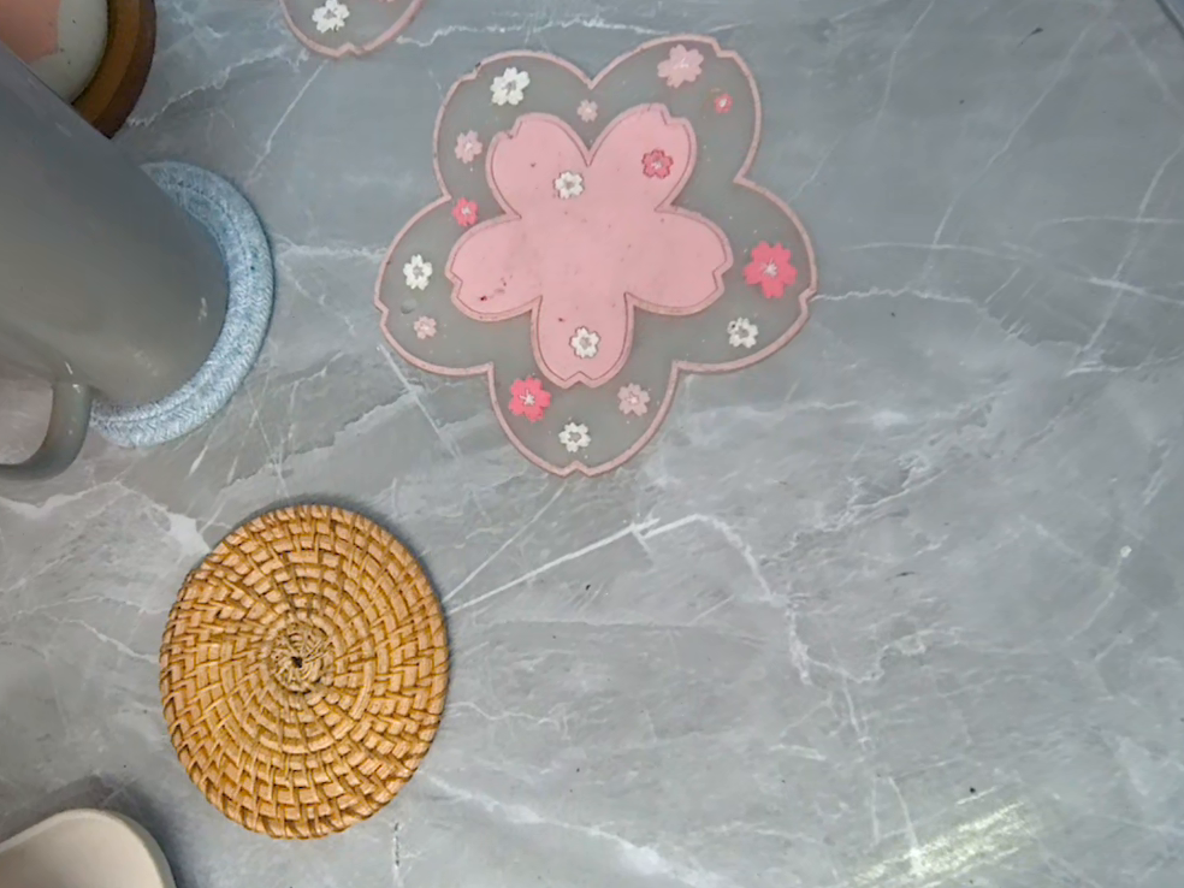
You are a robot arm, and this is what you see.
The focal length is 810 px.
- To pick up the rattan coaster at column 302, row 644, how wide is it across? Answer in a sentence.
- The physical width of the rattan coaster at column 302, row 644 comes out to 10.6 cm.
- What is the direct line distance between the dark wooden coaster at column 110, row 98 and the light-blue crochet coaster at column 151, row 424? Answer in a sentence.
- The straight-line distance between the dark wooden coaster at column 110, row 98 and the light-blue crochet coaster at column 151, row 424 is 13.2 cm.
- Please compare the rattan coaster at column 302, row 644 and the dark wooden coaster at column 110, row 98 and say which is nearer to the camera. Answer in a sentence.
- Of the rattan coaster at column 302, row 644 and the dark wooden coaster at column 110, row 98, the shallower in depth is the rattan coaster.
- Report the depth value at the light-blue crochet coaster at column 151, row 424. Answer in a sentence.
- Measured from the camera, the light-blue crochet coaster at column 151, row 424 is 31.2 cm away.
